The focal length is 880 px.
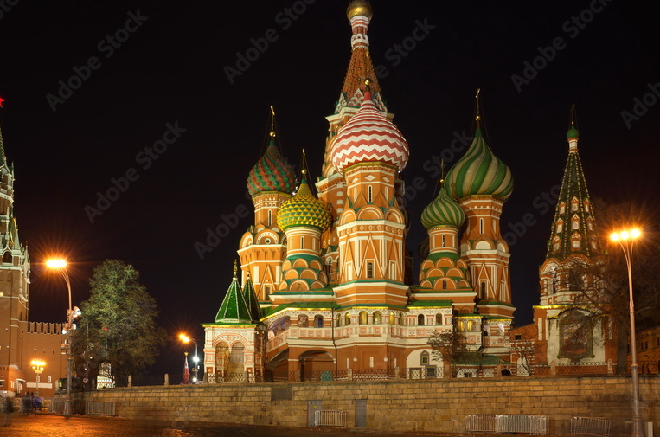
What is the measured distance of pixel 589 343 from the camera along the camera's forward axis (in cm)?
5307

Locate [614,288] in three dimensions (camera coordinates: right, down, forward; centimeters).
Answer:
(1237, 304, 3845)

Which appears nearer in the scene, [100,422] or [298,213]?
[100,422]

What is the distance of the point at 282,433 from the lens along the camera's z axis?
2853cm

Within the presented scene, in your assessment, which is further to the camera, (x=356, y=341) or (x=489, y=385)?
(x=356, y=341)

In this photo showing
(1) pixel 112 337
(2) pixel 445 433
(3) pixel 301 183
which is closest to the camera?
(2) pixel 445 433

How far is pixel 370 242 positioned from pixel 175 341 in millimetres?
28127

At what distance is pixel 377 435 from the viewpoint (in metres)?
28.5

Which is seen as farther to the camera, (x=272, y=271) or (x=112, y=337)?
(x=272, y=271)

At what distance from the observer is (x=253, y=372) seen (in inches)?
2030

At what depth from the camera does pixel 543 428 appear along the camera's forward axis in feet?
104

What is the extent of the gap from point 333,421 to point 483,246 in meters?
25.1

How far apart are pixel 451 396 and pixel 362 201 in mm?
20385

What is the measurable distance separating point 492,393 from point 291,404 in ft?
30.7

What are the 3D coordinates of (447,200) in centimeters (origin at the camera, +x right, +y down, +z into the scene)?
(781, -121, 5854)

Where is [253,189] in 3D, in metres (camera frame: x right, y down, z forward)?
(-5.90, -2.19, 67.44)

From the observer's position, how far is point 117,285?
51367mm

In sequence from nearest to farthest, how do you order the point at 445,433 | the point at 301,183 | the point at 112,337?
the point at 445,433, the point at 112,337, the point at 301,183

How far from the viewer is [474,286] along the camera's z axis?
191 ft

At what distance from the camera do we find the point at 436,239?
190 feet

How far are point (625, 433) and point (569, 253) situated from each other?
87.2 ft

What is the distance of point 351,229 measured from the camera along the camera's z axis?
53.6 meters

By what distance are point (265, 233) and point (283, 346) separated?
1275 centimetres
